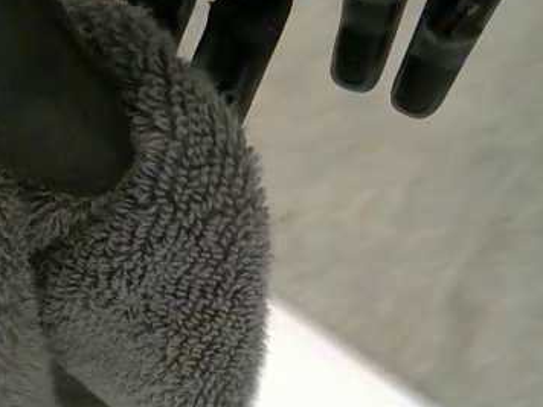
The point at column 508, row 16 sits 0.64 m from the camera.
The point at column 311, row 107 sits 0.76 m from the camera.
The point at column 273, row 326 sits 0.67 m from the camera.
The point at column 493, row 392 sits 0.62 m from the camera.
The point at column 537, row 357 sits 0.60 m from the camera.
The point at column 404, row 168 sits 0.69 m from the camera.
